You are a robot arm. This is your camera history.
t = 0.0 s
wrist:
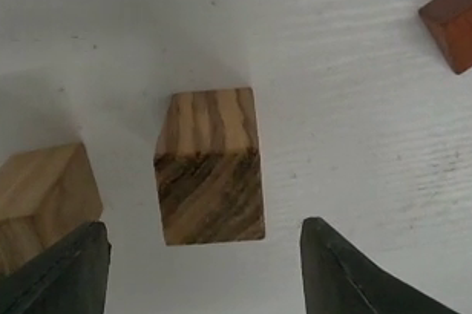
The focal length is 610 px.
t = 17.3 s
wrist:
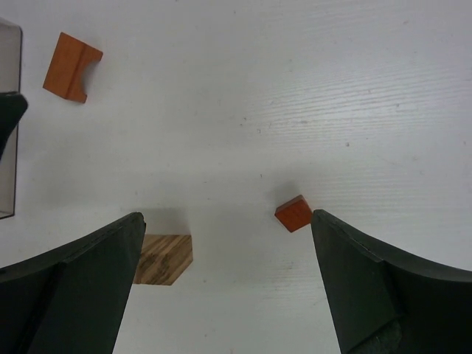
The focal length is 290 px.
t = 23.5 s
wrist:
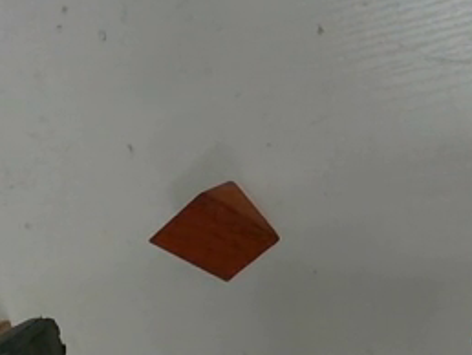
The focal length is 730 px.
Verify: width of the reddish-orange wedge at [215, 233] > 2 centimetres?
yes

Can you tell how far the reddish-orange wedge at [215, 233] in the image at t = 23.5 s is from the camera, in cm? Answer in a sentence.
The reddish-orange wedge at [215, 233] in the image at t = 23.5 s has a depth from the camera of 26.3 centimetres.

